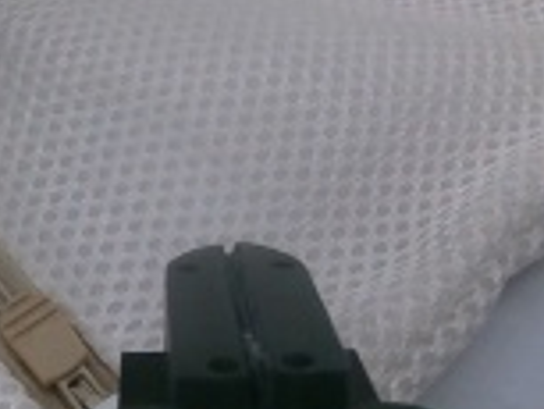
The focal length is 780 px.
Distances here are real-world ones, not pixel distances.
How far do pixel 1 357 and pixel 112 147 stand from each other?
0.057m

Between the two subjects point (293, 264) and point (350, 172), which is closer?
point (293, 264)

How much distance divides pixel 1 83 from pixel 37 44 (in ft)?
0.038

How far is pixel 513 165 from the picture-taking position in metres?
0.141

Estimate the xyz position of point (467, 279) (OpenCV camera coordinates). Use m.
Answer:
(0.028, 0.011, 0.119)

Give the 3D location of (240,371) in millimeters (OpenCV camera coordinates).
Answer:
(-3, 16, 74)

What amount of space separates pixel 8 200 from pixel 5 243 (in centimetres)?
1.2

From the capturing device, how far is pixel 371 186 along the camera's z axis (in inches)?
5.39

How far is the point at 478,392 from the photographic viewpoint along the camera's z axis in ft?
0.378

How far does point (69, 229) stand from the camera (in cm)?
12.6

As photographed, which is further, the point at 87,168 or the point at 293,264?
the point at 87,168

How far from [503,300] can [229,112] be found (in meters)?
0.058

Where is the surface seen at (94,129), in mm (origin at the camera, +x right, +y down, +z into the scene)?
(-34, -14, 144)

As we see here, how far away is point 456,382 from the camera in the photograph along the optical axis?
117 millimetres

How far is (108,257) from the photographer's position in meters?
0.121

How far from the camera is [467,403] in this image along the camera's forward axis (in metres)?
0.114

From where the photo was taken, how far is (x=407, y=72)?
0.161 m

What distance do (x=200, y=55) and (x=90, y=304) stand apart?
6.2cm

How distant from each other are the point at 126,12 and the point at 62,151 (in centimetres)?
3.7

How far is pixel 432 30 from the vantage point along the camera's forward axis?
176 mm
